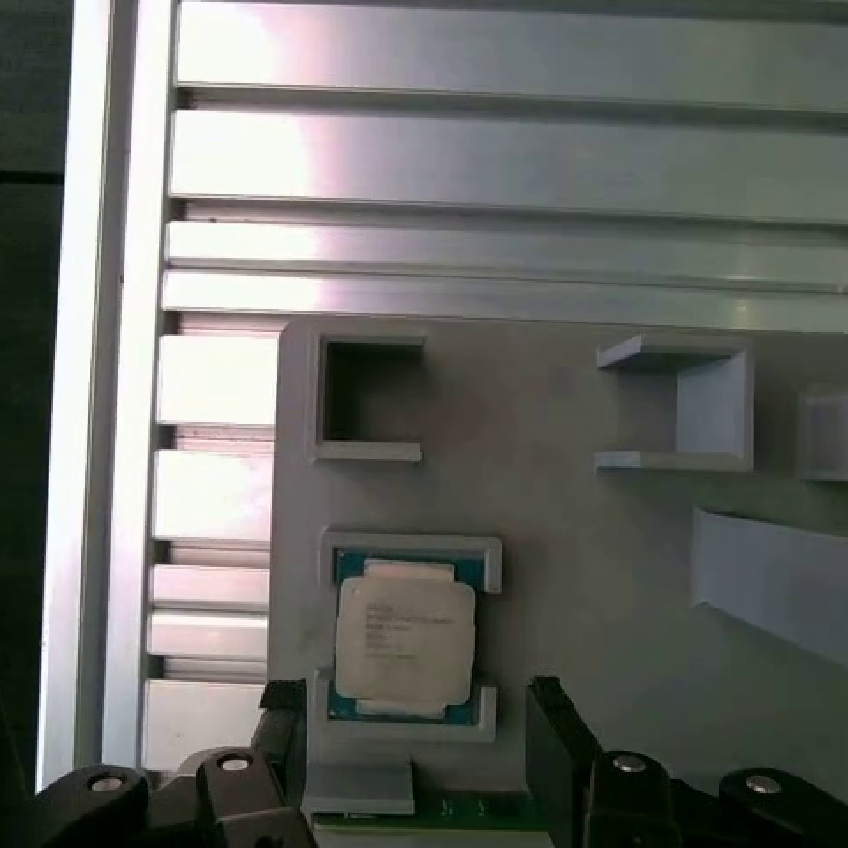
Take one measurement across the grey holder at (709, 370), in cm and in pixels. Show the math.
True size ≈ 3.8 cm
Edges: (674, 468), (676, 334)
Apparent size = √((676 - 674)² + (468 - 334)²) = 134 px
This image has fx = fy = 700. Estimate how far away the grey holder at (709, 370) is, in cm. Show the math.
Distance = focal length · true size / apparent size = 700 · 3.8 / 134 = 19.9 cm
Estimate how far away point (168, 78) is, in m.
0.246
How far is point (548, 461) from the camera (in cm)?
23.6
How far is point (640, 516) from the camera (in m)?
0.235
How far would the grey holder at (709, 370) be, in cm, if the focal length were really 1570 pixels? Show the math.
Distance = focal length · true size / apparent size = 1570 · 3.8 / 134 = 44.5 cm
